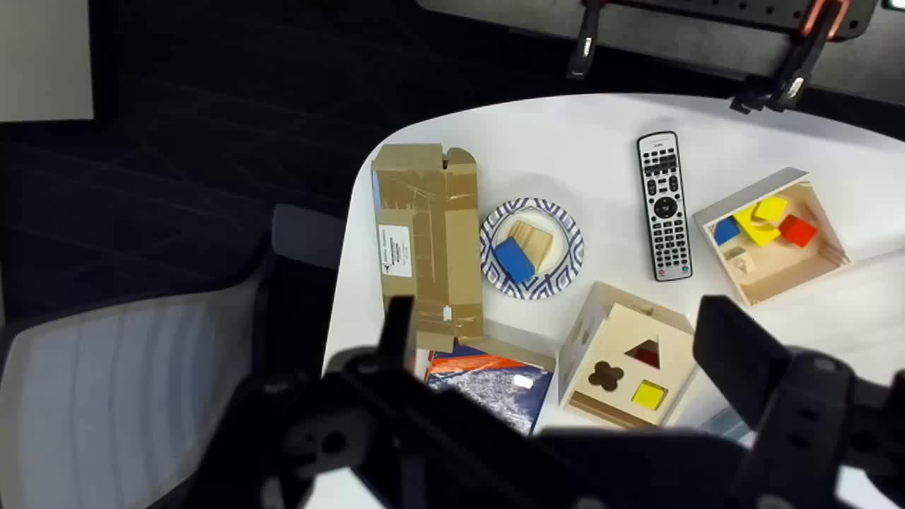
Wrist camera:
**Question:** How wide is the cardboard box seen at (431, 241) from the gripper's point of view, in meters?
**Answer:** Roughly 0.146 meters.

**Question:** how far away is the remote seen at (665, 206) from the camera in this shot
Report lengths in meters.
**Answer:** Somewhere near 0.700 meters.

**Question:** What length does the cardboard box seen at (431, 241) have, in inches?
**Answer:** Somewhere around 11.8 inches.

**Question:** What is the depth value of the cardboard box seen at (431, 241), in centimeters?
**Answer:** The depth is 71.9 centimeters.

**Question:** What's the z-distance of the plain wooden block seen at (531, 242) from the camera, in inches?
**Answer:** Approximately 29.7 inches.

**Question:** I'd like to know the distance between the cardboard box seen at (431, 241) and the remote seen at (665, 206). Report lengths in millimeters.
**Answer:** Roughly 320 millimeters in a straight line.

